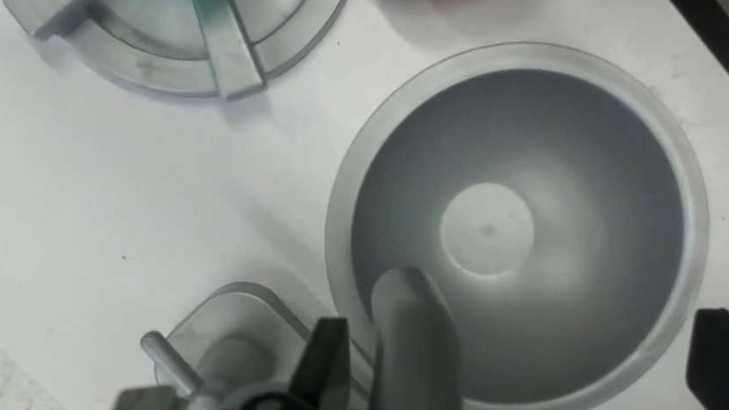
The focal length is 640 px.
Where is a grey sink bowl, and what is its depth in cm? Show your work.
Location: (516, 56)
Edges: (357, 134), (680, 327)
Apparent size = √((680 - 357)² + (327 - 134)²) = 376 px
Physical size ≈ 16.5 cm
Depth = focal length × physical size / apparent size = 640 × 16.5 / 376 = 28.1 cm
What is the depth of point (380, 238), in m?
0.28
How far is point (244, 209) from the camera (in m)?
0.28
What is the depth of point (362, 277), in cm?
27.9
